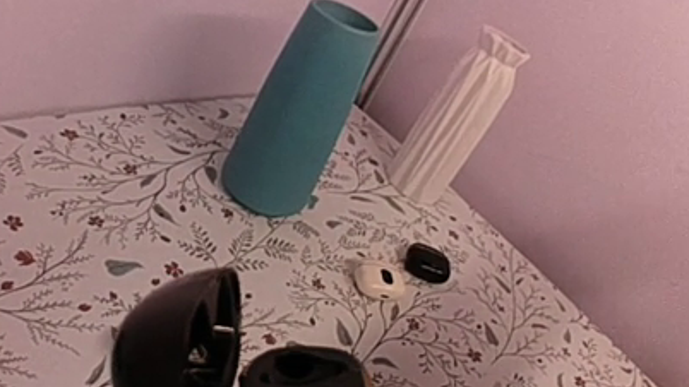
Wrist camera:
To grab the white ribbed vase from the side while staying clear of the lid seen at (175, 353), approach from its right or left side, camera's view?
Right.
After a horizontal mirror of the image, is the white ribbed vase found to the right or left of the lid?
Left.
Moving the lid and the white ribbed vase only sideways so that one eclipses the other as seen from the camera, which does the eclipsing, the lid or the white ribbed vase?
The lid.
If a depth cutoff kept only the closer of the lid and the white ribbed vase, would the lid be cut out?
No.
Would the lid have a bigger row number than the white ribbed vase in an image array where row 0 is the top?
Yes.
With a gradient filter shading the lower part of the frame, which of the white ribbed vase or the lid receives heavier shading?
The lid.
